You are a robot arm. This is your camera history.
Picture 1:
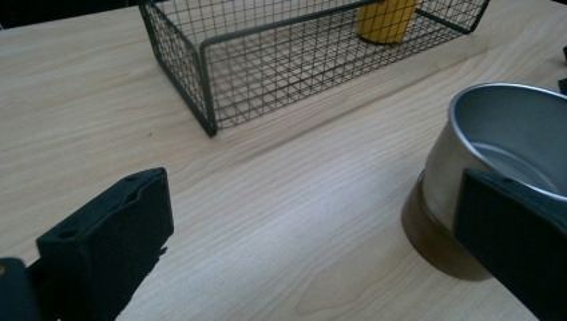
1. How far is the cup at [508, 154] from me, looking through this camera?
About 6.8 inches.
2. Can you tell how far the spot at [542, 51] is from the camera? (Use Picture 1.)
About 13.9 inches.
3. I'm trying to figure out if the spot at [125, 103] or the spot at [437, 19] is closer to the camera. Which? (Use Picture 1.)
The spot at [125, 103].
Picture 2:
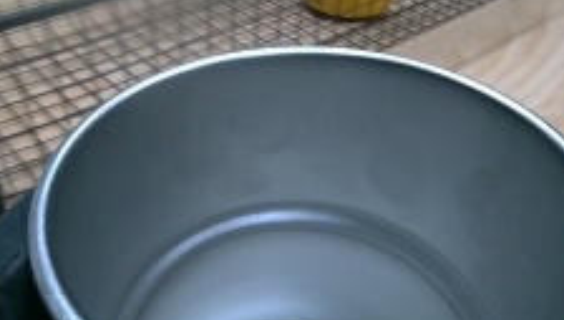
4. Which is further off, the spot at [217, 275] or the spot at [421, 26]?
The spot at [421, 26].
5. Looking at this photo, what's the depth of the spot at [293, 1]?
About 14.6 inches.
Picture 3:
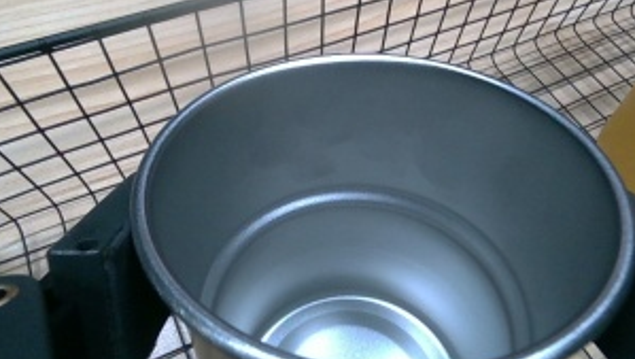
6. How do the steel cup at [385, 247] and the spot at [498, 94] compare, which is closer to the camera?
The spot at [498, 94].
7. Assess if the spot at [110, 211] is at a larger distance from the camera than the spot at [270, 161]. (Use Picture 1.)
No.
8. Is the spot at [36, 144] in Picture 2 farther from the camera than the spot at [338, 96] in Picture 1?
No.
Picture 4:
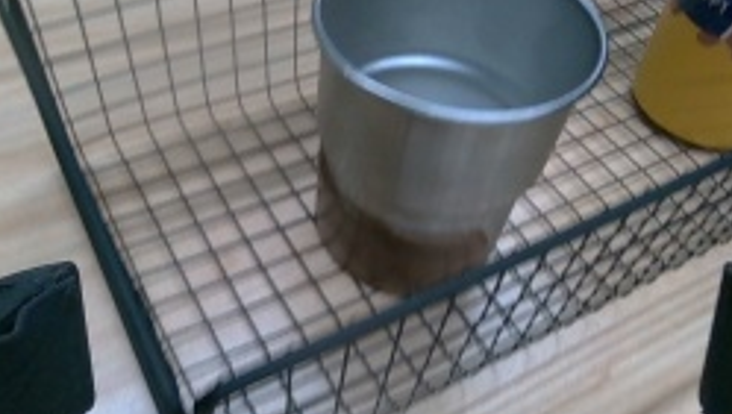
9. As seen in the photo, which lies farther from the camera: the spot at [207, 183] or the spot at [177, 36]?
The spot at [177, 36].
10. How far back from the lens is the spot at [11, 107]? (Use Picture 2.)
About 10.3 inches.
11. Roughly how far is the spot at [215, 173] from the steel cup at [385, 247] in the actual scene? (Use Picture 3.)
About 2.0 inches.
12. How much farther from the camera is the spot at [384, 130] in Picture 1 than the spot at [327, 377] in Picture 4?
2.3 inches.
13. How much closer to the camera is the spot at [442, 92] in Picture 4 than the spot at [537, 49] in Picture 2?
4.5 inches.
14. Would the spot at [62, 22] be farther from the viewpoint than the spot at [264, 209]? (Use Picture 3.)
Yes.
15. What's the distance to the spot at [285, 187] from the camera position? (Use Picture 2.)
About 4.3 inches.
